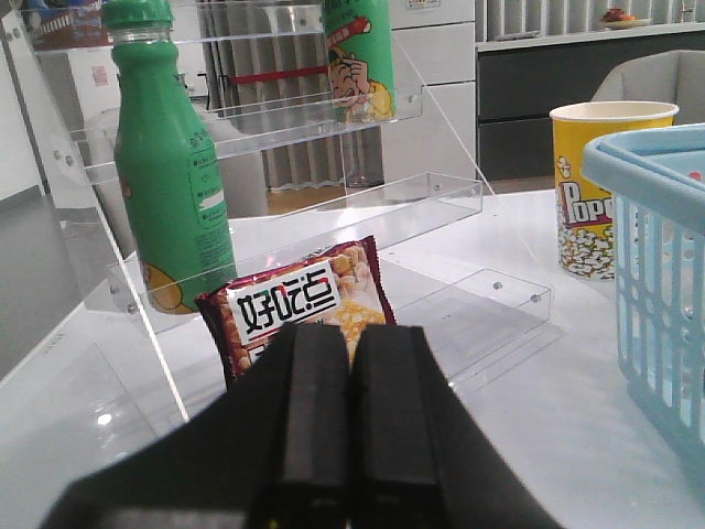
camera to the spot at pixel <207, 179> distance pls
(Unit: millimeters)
363 millimeters
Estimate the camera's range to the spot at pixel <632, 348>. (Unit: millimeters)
390 millimeters
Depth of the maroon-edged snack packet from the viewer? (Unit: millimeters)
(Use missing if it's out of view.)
371 millimeters
